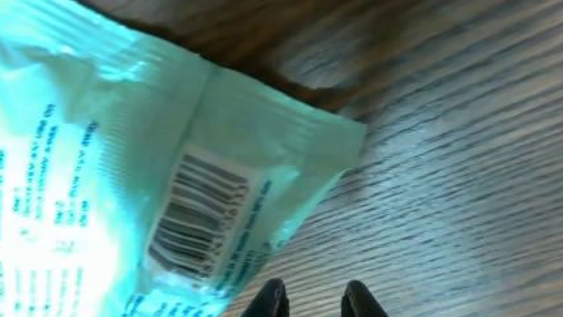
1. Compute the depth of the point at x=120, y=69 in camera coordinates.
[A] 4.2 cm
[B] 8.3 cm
B
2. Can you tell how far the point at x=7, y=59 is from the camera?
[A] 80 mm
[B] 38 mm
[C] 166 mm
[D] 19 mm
A
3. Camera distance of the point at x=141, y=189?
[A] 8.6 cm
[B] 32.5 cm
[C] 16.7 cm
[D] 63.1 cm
A
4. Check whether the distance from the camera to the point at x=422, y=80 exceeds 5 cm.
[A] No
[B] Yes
B
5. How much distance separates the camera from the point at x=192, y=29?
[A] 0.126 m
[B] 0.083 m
B
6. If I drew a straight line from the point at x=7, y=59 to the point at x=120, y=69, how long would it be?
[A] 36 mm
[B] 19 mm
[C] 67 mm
B
